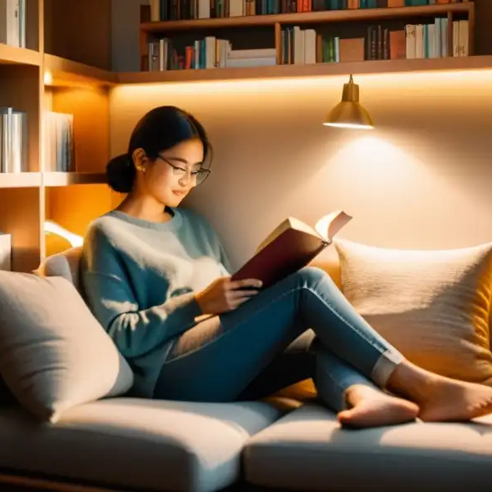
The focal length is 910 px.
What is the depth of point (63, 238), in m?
3.891
